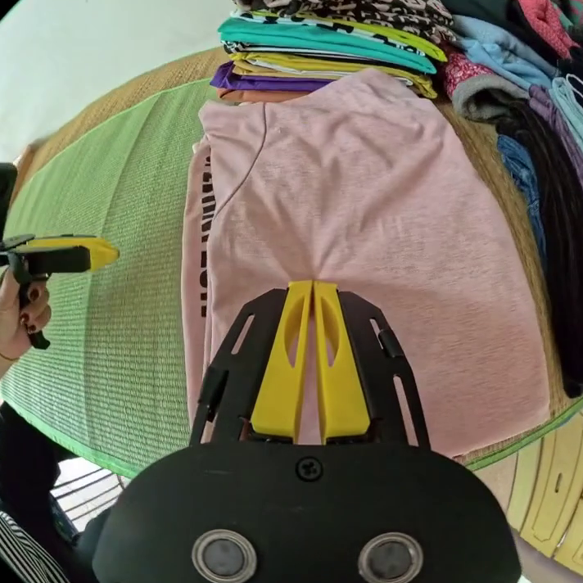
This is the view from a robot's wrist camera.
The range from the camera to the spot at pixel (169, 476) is 4.1 centimetres.
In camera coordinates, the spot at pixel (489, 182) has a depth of 20.0 centimetres.
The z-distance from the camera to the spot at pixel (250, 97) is 25.1 centimetres.
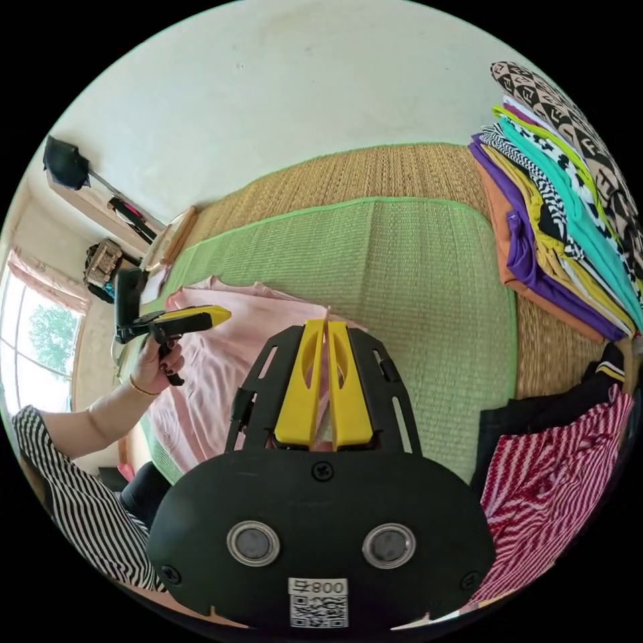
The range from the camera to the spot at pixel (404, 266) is 23.4 centimetres.
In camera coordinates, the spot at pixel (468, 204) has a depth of 21.7 centimetres.
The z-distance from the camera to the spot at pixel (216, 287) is 40.3 centimetres.
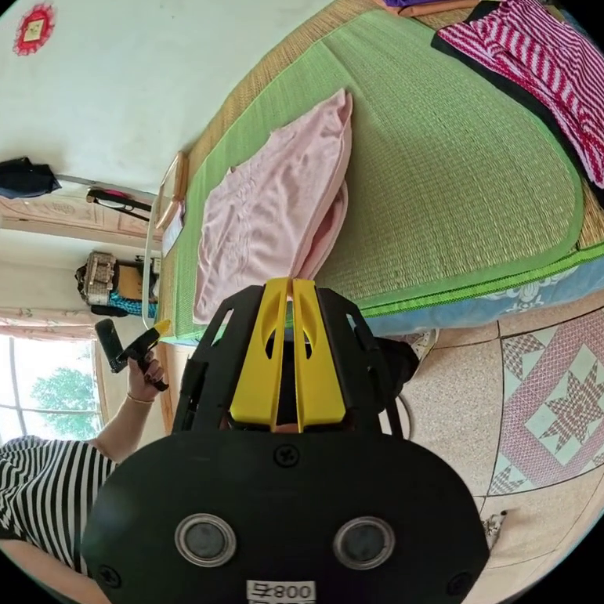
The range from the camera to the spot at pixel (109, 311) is 200.2 centimetres.
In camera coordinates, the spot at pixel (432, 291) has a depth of 21.5 centimetres.
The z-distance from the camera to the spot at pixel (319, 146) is 32.1 centimetres.
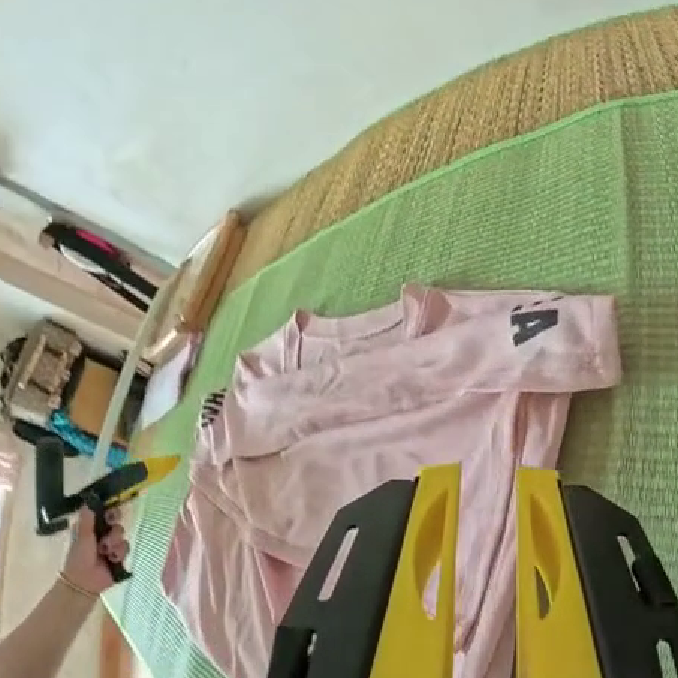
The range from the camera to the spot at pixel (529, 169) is 36.3 centimetres.
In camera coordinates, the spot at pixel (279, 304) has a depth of 64.5 centimetres.
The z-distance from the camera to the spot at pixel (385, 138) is 67.0 centimetres.
